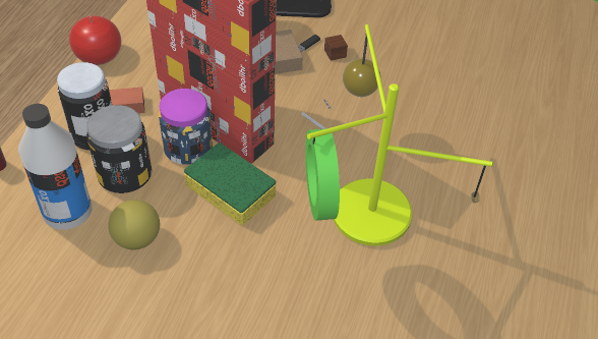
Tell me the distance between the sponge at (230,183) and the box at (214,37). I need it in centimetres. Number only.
20.7
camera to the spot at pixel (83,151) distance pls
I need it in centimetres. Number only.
113.5
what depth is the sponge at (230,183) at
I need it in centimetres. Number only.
105.8
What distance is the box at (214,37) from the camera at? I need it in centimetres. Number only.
99.2
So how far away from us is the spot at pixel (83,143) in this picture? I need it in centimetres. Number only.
111.8
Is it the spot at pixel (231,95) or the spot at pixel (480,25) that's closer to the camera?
spot at pixel (231,95)
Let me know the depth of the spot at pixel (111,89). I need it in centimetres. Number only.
122.4
